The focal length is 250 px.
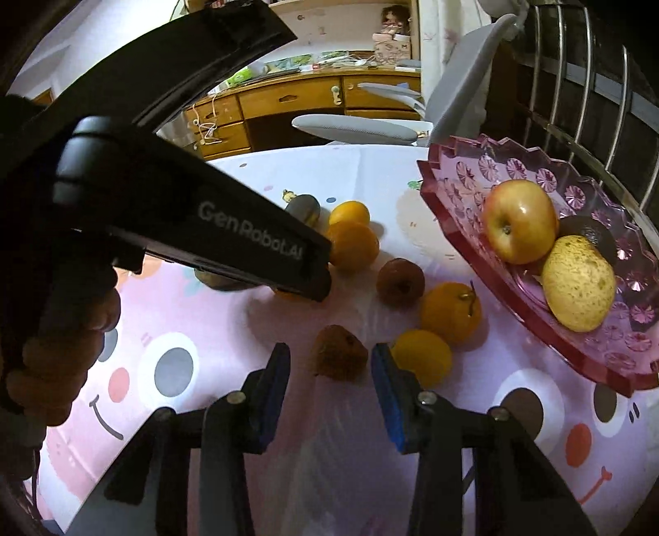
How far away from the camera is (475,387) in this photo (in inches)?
5.05

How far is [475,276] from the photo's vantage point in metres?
0.179

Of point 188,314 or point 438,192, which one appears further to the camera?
point 188,314

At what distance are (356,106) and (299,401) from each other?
111.7 cm

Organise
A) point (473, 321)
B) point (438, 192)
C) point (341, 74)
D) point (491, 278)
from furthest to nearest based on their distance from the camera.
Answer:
point (341, 74) > point (438, 192) > point (473, 321) > point (491, 278)

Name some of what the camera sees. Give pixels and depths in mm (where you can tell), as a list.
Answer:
- wooden desk (297,103): 904 mm
- apple (519,220): 135 mm
- small orange (419,356): 120 mm
- brown wrinkled fruit (339,356): 132 mm
- pink glass bowl (465,181)
- dark fruit (589,235)

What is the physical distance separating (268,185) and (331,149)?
0.123 meters

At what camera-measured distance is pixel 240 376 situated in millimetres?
152

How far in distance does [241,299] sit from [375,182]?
0.198 m

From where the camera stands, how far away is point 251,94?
0.878 meters

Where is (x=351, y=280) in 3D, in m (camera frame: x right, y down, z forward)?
(0.016, -0.003, 0.191)

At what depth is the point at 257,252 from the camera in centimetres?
6.0

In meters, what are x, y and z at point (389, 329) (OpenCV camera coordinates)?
(0.039, 0.030, 0.162)

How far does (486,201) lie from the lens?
0.164 metres

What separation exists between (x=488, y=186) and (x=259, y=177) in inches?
11.22

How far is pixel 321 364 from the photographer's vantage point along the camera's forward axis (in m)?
0.133

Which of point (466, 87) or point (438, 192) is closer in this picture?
point (438, 192)

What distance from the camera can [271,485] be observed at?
107 millimetres
